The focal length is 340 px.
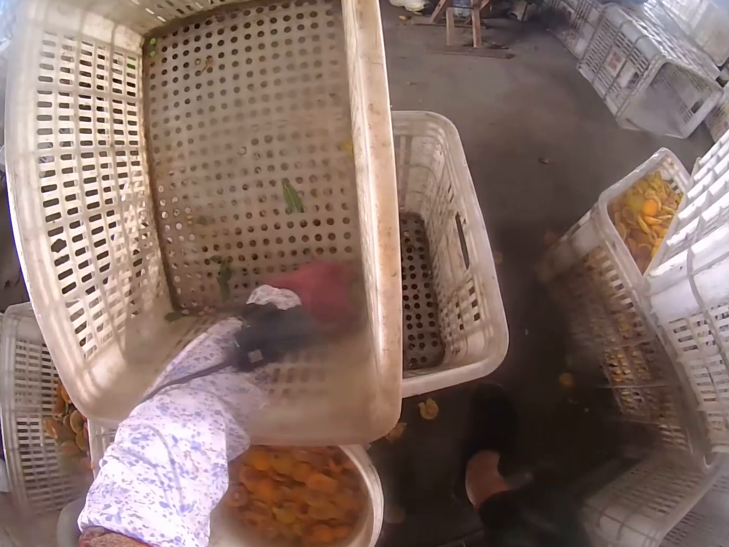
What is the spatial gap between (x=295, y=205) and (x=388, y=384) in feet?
1.019

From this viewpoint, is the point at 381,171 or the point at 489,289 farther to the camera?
the point at 489,289

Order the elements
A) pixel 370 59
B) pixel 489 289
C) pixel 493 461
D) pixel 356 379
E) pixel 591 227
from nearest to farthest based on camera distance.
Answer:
pixel 370 59 → pixel 356 379 → pixel 489 289 → pixel 591 227 → pixel 493 461

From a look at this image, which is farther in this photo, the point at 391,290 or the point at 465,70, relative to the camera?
the point at 465,70

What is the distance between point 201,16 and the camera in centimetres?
34.8

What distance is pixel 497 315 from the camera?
0.337 meters

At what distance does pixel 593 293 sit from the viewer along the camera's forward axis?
45.9cm

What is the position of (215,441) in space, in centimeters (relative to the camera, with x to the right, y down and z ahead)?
(-10.7, 12.1, 20.2)

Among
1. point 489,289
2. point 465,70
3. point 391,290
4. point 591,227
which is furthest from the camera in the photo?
point 465,70

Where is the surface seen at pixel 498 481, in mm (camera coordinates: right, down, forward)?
(221, 328, 428)

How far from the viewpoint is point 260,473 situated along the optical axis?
419mm

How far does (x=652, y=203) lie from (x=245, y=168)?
67.3 centimetres

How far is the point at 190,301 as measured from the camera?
495 mm

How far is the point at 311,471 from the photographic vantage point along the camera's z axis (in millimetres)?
416

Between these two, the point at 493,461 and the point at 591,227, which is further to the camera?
the point at 493,461

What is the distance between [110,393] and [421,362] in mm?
510

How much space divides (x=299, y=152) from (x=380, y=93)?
0.931 feet

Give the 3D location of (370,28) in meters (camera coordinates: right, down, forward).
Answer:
(0.006, -0.152, 0.166)

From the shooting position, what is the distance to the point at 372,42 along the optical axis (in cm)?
16.9

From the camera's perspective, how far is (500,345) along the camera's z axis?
32.6 centimetres

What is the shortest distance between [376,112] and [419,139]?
0.325 m

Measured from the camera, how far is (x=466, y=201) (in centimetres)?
38.6

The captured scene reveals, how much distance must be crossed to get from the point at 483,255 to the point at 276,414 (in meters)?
0.275
